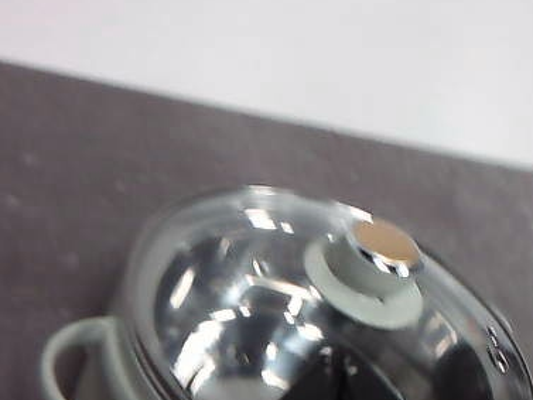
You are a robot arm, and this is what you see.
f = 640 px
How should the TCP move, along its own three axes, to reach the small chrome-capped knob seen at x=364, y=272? 1.2 centimeters right, 5.3 centimeters down, 17.5 centimeters forward
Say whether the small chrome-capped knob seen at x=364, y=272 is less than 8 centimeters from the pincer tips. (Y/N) N
